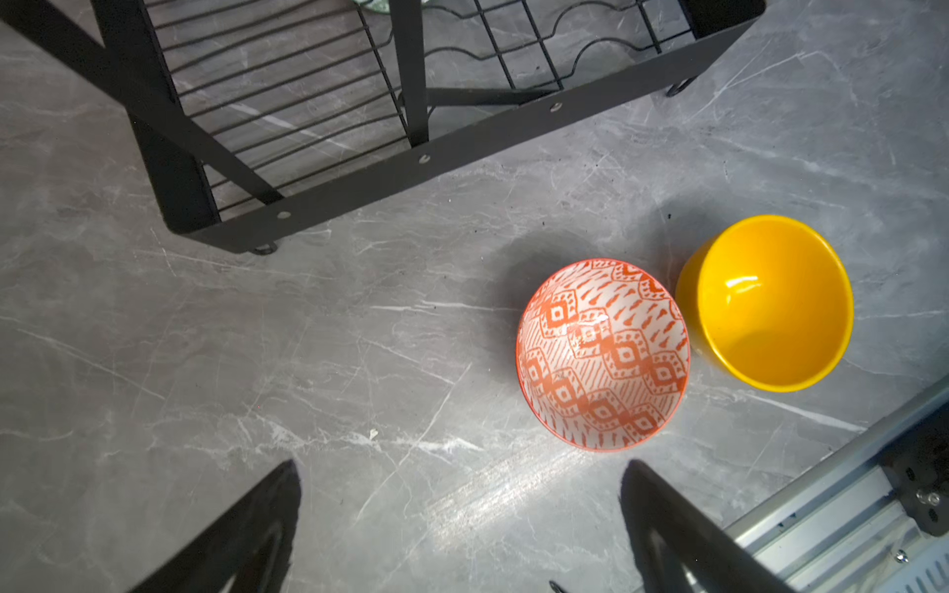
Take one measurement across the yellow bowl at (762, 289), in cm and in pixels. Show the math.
Actual span: about 11.3 cm
Opposite edges: (697, 251), (844, 350)
Span in the image = sqrt((844 - 697)^2 + (350 - 251)^2) = 177 px
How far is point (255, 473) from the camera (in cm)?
24.8
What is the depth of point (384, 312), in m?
0.264
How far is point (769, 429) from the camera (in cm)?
27.5
